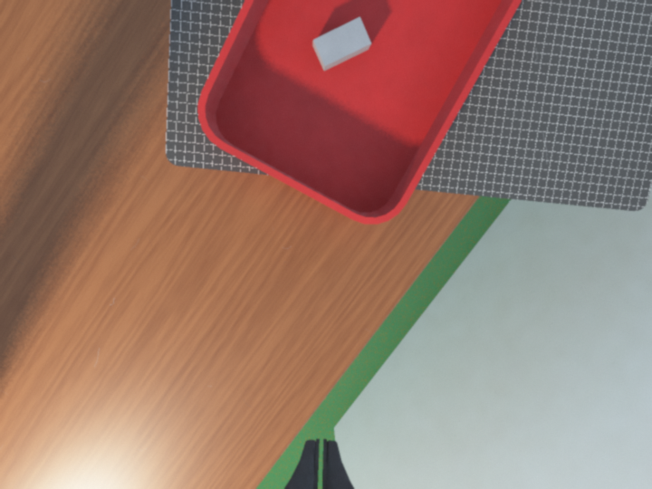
- Say how far the point at (485, 282) is from the tray seen at (350, 105). Measure in centimetres. Leave out the unit.
= 76.1
- I want to know how far the tray seen at (350, 105) is from the camera. Measure in centimetres. Leave out the unit.
= 38.0
- Who's farther from the camera here, the point at (621, 287) or the block seen at (341, 43)?
= point at (621, 287)
- Which one is farther, camera-wise: the point at (277, 306) or the point at (582, 452)?
= point at (582, 452)
